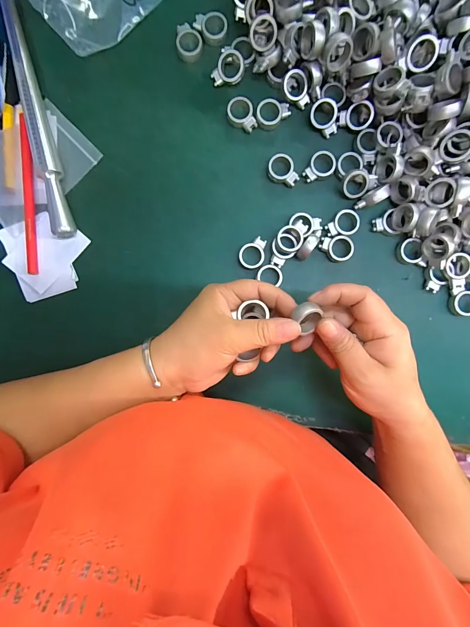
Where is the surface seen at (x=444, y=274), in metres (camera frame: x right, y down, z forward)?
(0.212, -0.039, 0.297)

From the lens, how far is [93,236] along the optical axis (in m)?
0.306

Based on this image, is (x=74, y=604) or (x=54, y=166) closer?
(x=74, y=604)

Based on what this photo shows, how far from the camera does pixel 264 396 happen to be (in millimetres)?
315

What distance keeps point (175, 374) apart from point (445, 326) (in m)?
0.282

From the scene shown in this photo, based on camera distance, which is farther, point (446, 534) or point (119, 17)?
point (119, 17)

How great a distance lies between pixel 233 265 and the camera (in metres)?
0.304

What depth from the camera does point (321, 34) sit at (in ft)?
0.845

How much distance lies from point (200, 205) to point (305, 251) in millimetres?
118

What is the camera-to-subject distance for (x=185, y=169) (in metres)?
0.306

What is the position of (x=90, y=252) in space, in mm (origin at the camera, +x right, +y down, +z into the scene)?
(-150, -63, 306)

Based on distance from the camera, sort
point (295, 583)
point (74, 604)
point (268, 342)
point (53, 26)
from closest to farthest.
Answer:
1. point (74, 604)
2. point (295, 583)
3. point (268, 342)
4. point (53, 26)

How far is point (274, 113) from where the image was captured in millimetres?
295

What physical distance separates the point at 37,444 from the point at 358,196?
0.349 meters

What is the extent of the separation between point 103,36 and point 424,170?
13.42 inches

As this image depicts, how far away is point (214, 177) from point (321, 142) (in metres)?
0.116

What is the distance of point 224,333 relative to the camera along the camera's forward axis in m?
0.211

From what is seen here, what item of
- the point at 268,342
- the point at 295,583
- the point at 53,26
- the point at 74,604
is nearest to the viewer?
the point at 74,604

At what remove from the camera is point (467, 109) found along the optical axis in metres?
0.260

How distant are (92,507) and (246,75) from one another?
37.8cm

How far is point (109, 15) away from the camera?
0.949 ft

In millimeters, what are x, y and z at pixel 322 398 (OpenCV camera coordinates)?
(94, 90, 314)

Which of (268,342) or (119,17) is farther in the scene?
(119,17)
